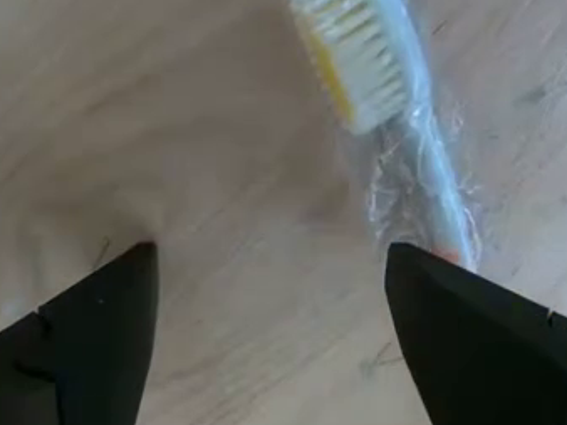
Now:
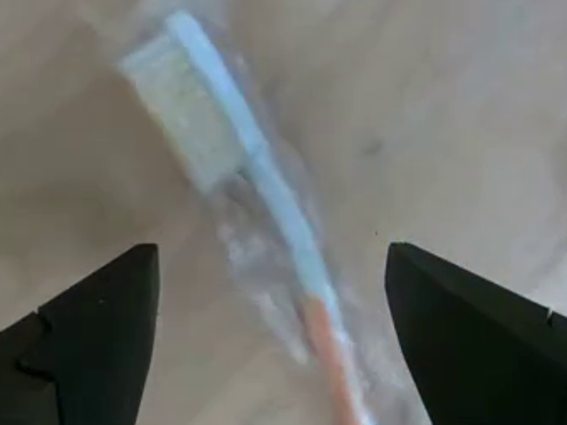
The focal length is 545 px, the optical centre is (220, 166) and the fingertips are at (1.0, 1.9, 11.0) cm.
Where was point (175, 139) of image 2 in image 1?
[333, 77]
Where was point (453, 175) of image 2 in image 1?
out of view
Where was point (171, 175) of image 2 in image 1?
[323, 117]
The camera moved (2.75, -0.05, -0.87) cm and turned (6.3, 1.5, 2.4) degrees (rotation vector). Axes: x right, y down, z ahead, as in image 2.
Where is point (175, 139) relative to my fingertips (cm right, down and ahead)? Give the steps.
Match in image 1: (333, 77)
Lens distortion: small
Without the rotation = (333, 77) rotated by (-6.3, -1.5, -2.4) degrees = (314, 134)
Shift in x = 314 - 175 = 139 px
Pixels from centre = 314 - 220 = 94 px
Depth = (focal length · move right - pixels from centre · move ahead) / shift = (545 · 2.75 - 94 · (-0.87)) / 139 = (1498.75 - (-81.78)) / 139 = 1580.53 / 139 = 11.4 cm
Right of the camera = (x - centre x) · depth / focal length = (175 - 220) · 11.4 / 545 = -0.9 cm
Down from the camera = (y - centre y) · depth / focal length = (139 - 166) · 11.4 / 545 = -0.6 cm
Offset = (right, down, depth) - fingertips = (-0.9, -0.6, 11.4) - (1.0, 1.9, 11.0) = (-1.9, -2.5, 0.4) cm
Between the fingers? no
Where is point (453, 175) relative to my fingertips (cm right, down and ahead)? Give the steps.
Match in image 1: out of view, so can't triangulate
Depth by eye ≈ 13.3 cm
Right of the camera = (x - centre x) · depth / focal length = (453 - 220) · 13.3 / 545 = 5.7 cm
Down from the camera = (y - centre y) · depth / focal length = (175 - 166) · 13.3 / 545 = 0.2 cm
Offset = (right, down, depth) - fingertips = (5.7, 0.2, 13.3) - (1.0, 1.9, 11.0) = (4.7, -1.7, 2.3) cm
Between the fingers? no
